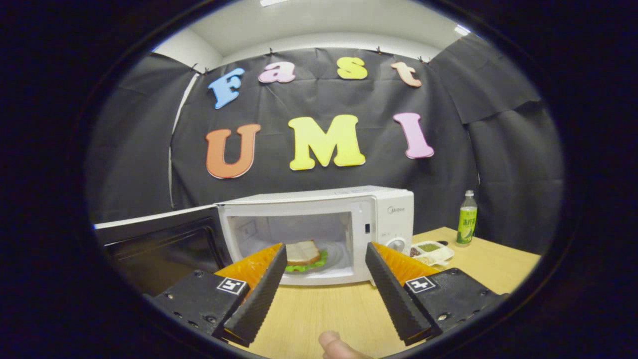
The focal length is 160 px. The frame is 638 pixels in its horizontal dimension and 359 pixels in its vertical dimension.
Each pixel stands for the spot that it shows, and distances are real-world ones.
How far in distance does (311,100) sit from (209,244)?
83.2 centimetres

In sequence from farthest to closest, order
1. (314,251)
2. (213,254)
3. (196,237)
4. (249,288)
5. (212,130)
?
(212,130), (314,251), (213,254), (196,237), (249,288)

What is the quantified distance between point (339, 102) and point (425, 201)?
2.420 ft

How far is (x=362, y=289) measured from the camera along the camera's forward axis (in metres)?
0.273

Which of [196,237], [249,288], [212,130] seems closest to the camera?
[249,288]

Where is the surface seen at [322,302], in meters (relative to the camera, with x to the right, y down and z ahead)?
(0.007, 0.301, 0.245)

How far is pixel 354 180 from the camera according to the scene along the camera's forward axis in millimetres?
713

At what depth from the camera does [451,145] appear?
66.2 centimetres

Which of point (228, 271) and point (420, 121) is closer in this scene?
point (228, 271)

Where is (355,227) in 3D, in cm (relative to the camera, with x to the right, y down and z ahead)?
(7.3, 10.9, 29.8)

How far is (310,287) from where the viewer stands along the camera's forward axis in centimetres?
30.6

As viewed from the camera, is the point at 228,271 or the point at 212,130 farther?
the point at 212,130

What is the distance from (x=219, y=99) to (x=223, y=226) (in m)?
0.845

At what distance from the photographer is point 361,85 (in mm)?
741

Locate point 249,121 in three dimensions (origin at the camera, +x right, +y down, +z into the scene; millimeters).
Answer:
(-356, -343, 714)

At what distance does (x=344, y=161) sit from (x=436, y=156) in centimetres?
51.5

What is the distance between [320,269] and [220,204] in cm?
30.1

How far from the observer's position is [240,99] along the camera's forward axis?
70.3cm

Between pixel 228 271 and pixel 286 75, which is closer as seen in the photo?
pixel 228 271

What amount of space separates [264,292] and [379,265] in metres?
0.087

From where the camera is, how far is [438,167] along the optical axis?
67.3 centimetres

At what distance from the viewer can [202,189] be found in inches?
24.50

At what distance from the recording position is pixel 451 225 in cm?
64.3
